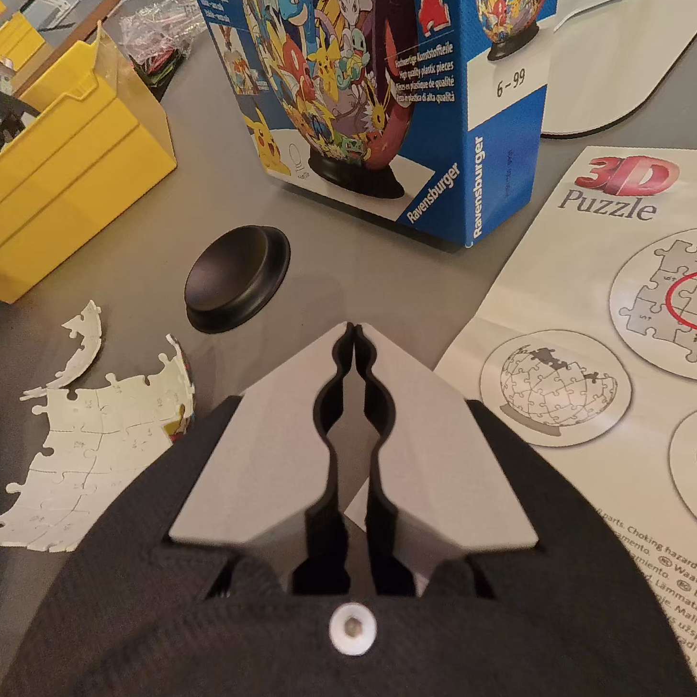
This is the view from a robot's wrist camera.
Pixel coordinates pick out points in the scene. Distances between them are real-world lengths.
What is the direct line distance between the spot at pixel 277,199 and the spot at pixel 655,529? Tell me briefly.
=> Best guess: 30 cm.
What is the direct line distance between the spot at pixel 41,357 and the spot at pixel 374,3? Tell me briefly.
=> Best guess: 39 cm.
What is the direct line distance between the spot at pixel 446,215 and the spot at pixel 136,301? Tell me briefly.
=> Best guess: 27 cm.
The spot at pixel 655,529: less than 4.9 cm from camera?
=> No
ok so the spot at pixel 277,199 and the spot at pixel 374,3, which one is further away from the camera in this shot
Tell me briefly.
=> The spot at pixel 277,199 is further.
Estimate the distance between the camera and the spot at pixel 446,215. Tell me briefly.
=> I'd say 18 cm.
